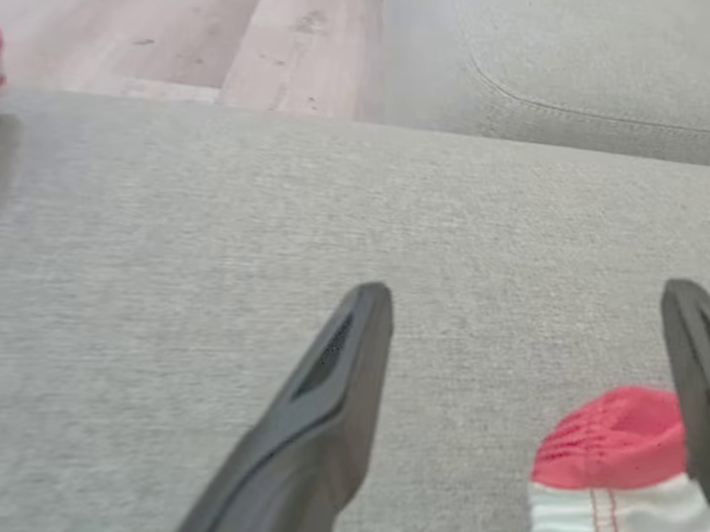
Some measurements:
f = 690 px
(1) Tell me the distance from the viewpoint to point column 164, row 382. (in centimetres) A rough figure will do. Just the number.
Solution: 20
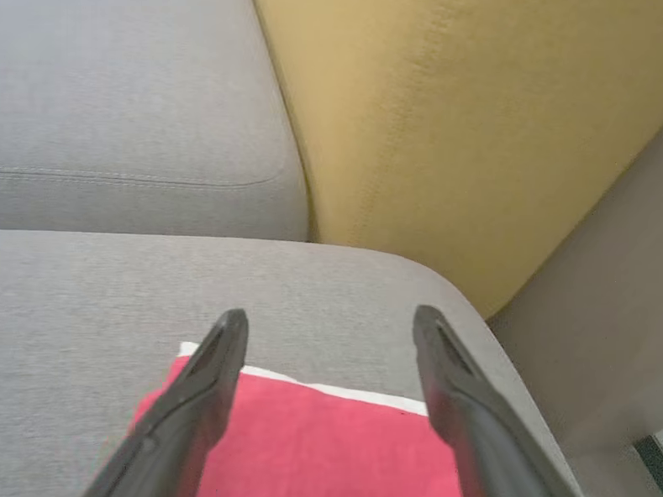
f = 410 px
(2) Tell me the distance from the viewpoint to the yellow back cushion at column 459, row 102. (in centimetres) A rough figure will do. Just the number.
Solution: 35
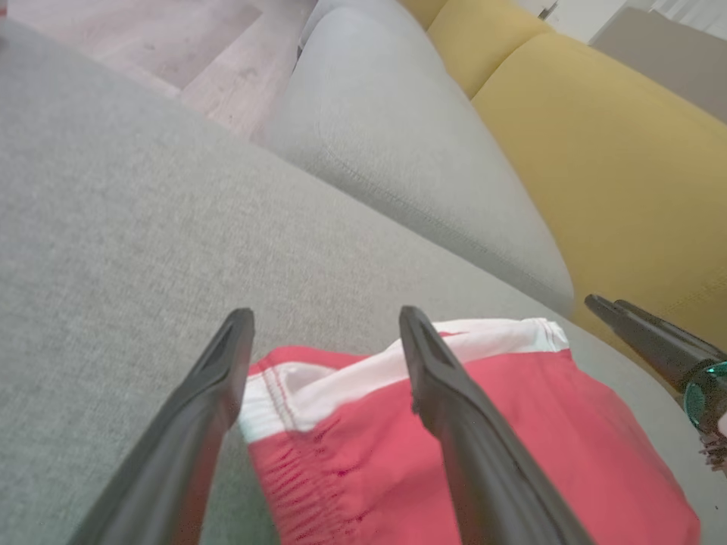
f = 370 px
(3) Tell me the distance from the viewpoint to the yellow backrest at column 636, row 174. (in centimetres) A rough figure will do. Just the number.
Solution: 76
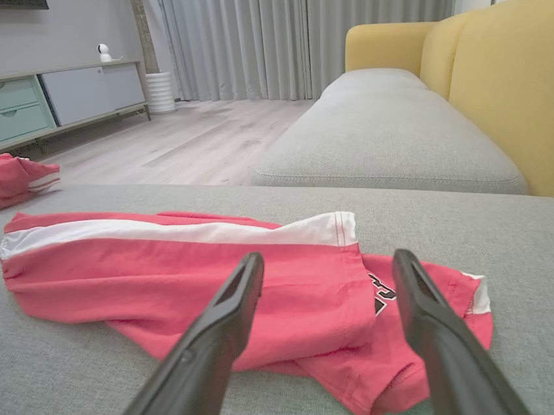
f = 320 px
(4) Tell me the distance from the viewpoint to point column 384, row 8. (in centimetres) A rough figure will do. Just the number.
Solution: 317
